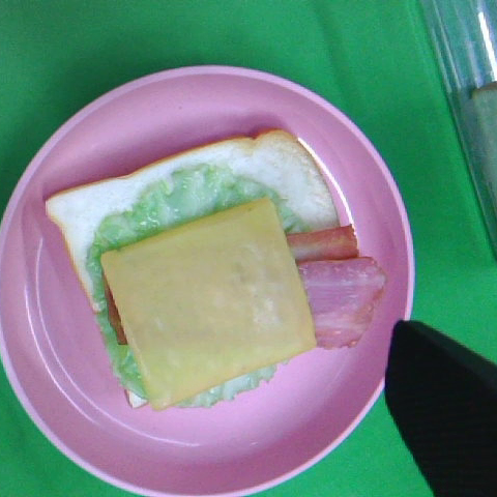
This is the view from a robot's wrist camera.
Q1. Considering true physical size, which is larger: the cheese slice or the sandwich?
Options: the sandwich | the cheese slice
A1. the sandwich

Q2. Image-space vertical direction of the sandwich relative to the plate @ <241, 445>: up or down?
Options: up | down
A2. up

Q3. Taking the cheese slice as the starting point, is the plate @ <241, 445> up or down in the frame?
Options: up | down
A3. down

